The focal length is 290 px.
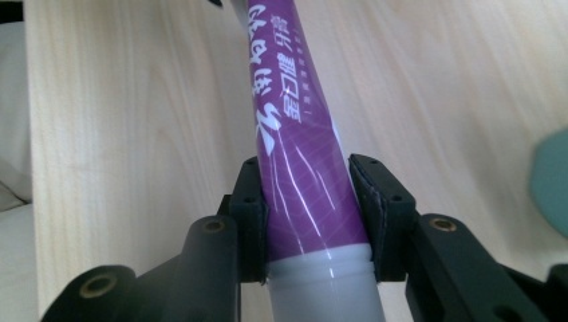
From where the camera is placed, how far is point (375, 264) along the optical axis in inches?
3.06

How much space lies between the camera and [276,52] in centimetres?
8.2

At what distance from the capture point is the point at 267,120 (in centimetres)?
7.9

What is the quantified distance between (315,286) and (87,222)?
0.135m

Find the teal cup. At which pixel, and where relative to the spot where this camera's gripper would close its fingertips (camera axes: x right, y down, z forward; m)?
[552, 181], offset (0.138, 0.005, 0.046)

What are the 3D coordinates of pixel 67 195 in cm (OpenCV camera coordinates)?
(-11.3, 1.8, 15.2)

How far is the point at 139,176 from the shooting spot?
158mm

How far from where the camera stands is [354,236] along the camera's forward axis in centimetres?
7.6

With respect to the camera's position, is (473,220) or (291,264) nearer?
(291,264)

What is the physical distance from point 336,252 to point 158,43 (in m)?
0.170

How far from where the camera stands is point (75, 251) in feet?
0.476

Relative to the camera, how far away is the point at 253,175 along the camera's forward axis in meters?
0.090

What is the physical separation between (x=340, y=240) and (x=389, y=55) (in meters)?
0.158

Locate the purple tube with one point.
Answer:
(295, 134)

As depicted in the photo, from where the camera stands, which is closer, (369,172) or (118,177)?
(369,172)

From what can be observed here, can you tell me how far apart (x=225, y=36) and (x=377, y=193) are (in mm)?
152

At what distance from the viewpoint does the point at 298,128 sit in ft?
0.257

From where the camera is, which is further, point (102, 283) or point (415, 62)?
point (415, 62)

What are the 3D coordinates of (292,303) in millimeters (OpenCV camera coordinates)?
(2, 35, 71)
